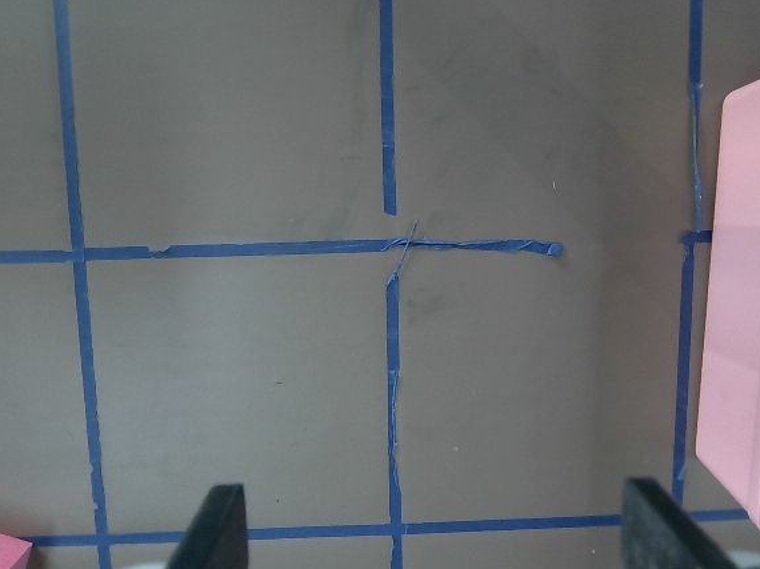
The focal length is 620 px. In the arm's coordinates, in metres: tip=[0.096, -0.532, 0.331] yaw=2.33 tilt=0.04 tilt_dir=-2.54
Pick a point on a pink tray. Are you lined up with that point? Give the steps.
Pink tray: at (752, 407)
Spot straight below the gripper: (400, 316)
Error right in the picture: about 0.237 m
Error up in the picture: about -0.057 m
Picture right, in the arm's axes = (cos(yaw), sin(yaw)) = (cos(2.33), sin(2.33)) = (-0.688, 0.725)
Picture up, in the arm's axes = (-sin(yaw), cos(yaw)) = (-0.725, -0.688)
Move = error right * picture right + error up * picture up = 0.237 * (-0.688, 0.725) + (-0.057) * (-0.725, -0.688) = (-0.122, 0.211) m
Target = tip + move = (0.096, -0.532) + (-0.122, 0.211) = (-0.026, -0.321) m
Distance to move = sqrt((-0.122)^2 + 0.211^2) = 0.244 m
Lined up (within 0.02 m)? 0.244 >= 0.02, so no
